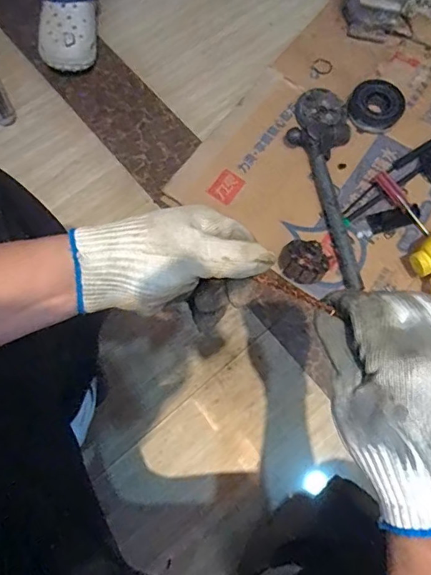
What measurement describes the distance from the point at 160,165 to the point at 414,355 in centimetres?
74.2

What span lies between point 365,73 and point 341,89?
0.070 m

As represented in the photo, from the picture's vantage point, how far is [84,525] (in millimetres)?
436

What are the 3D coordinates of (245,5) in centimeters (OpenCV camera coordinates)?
(6.9, -65.4, 105.2)

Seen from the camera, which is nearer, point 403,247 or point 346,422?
point 346,422

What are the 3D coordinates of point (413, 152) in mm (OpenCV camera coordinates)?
(385, -264, 888)

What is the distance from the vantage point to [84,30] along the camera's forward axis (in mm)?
936

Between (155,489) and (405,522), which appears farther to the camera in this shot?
(155,489)

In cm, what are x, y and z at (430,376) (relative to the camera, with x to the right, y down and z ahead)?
(11.3, 4.6, 24.7)

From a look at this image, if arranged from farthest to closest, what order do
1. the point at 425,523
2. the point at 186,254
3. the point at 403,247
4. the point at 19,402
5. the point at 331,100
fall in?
the point at 331,100 → the point at 403,247 → the point at 19,402 → the point at 186,254 → the point at 425,523

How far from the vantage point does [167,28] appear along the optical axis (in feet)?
3.388

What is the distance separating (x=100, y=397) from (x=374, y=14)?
904 mm

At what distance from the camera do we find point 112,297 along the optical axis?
0.331 m

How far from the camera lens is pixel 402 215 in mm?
842

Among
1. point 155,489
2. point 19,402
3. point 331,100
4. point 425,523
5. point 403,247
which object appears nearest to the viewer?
point 425,523

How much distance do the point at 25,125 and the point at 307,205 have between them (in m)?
0.575

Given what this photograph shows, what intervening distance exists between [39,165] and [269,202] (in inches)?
17.31

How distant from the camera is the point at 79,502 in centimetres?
45.0

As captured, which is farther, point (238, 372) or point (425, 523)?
point (238, 372)

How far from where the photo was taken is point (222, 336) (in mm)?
804

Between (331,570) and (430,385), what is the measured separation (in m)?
0.469

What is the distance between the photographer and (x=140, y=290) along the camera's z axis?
31.6 centimetres

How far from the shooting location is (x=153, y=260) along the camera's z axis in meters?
0.305
